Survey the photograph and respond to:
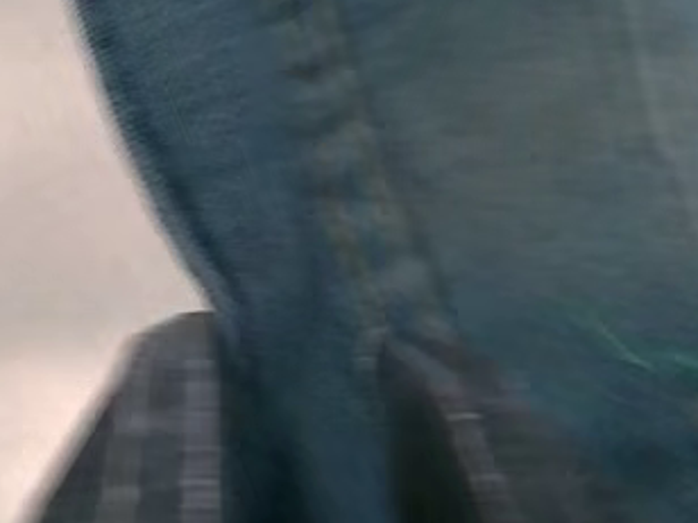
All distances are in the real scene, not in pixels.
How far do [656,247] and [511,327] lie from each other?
0.073 ft

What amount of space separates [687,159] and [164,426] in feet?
0.279

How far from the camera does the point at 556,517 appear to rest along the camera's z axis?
68mm

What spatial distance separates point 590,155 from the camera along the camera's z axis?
0.124m

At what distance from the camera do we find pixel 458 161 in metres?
0.120

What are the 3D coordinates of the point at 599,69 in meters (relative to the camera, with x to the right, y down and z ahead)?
(0.034, -0.026, 0.126)

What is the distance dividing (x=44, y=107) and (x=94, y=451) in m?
0.084

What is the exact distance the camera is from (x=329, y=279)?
10.6 centimetres

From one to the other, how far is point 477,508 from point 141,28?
0.218 feet

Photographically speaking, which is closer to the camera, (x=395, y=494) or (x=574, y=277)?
(x=395, y=494)

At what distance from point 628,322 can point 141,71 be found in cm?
6.9

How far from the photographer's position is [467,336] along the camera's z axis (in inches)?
4.55

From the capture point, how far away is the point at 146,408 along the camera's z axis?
7.5cm

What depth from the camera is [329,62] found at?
11.1cm

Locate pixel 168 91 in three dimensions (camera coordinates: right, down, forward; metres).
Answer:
(-0.021, -0.020, 0.103)

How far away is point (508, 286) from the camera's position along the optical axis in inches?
4.67

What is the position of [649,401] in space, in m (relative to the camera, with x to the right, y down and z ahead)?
(0.037, 0.018, 0.117)

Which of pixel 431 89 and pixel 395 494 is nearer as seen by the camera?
pixel 395 494

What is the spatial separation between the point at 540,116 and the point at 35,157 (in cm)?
7.6

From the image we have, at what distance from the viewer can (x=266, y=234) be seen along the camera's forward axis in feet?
0.341
